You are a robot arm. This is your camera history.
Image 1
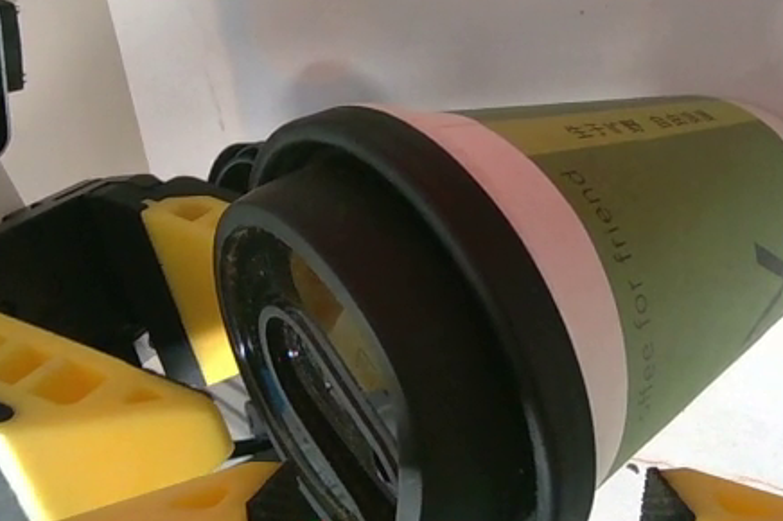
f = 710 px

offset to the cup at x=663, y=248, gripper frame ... 3.1 centimetres to the right, 2.0 centimetres up and 3.4 centimetres forward
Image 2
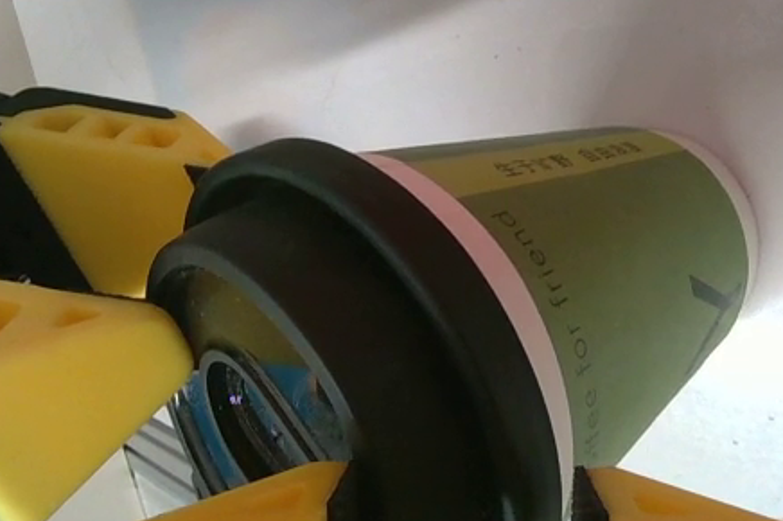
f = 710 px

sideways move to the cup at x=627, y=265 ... 2.7 centimetres to the right
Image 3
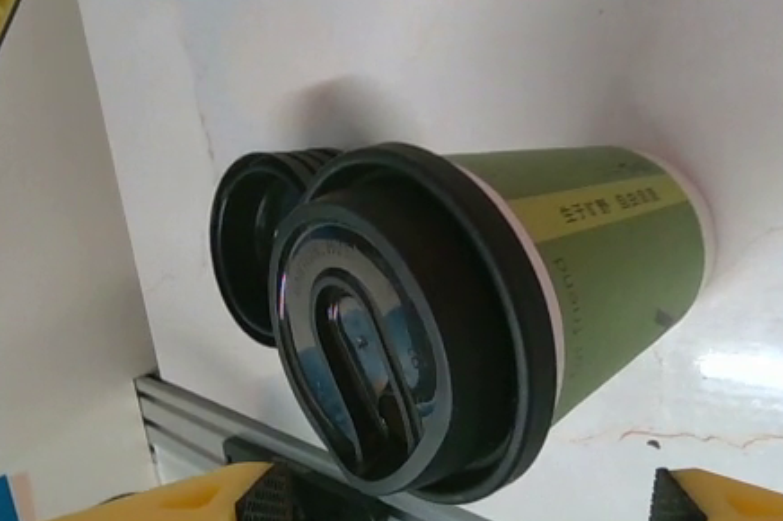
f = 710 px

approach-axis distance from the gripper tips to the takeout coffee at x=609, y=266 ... 8.1 centimetres
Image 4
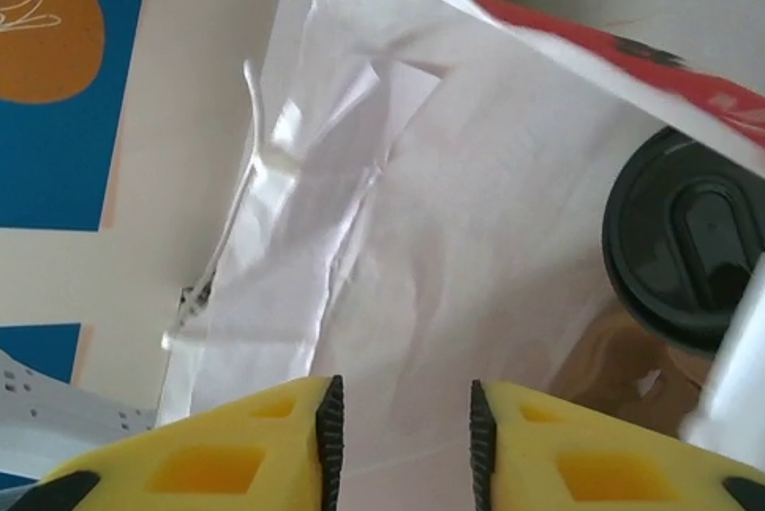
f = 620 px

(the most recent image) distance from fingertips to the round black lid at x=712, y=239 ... 15.3 centimetres
